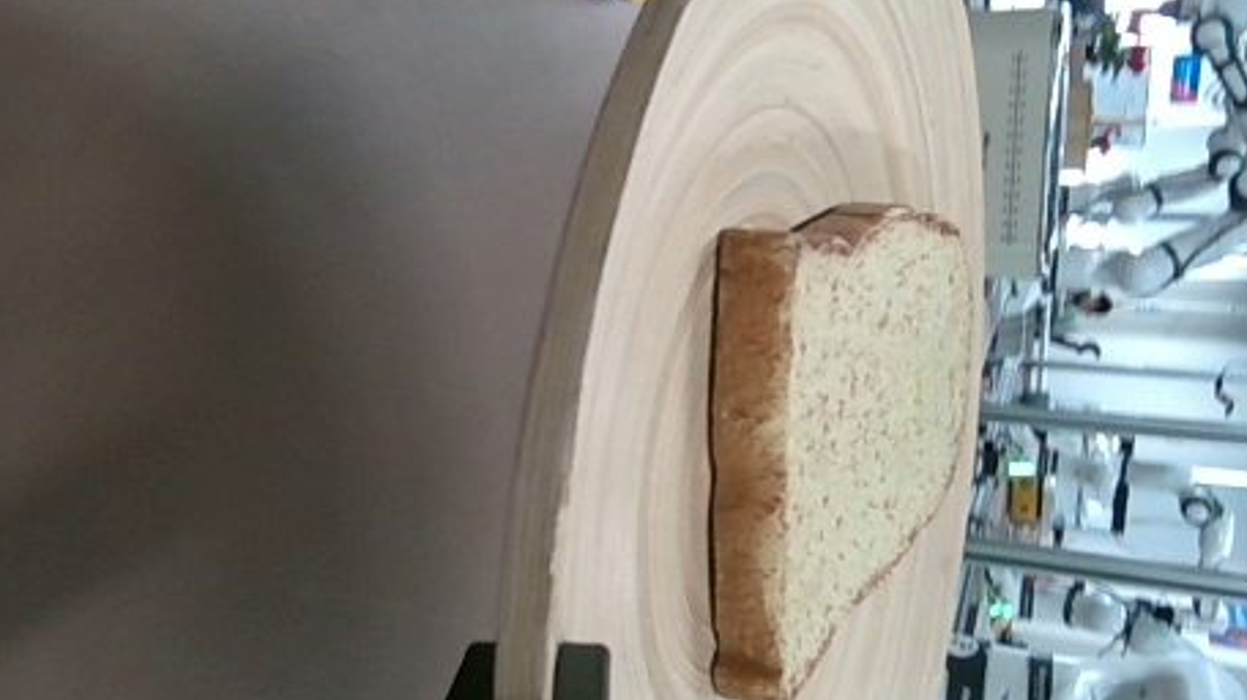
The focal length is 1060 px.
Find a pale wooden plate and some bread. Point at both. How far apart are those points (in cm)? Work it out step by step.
Pale wooden plate: pixel (791, 80), depth ~ 24.3 cm
Bread: pixel (840, 367), depth ~ 25.8 cm
Gap across the image ~ 6.8 cm
Depth gap = 25.8 - 24.3 = 1.5 cm
Total distance = sqrt(gap across the image**2 + depth gap**2) = sqrt(6.8**2 + 1.5**2) = 7.0 cm
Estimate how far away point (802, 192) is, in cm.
26.3
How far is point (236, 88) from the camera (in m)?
0.276
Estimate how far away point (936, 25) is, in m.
0.291
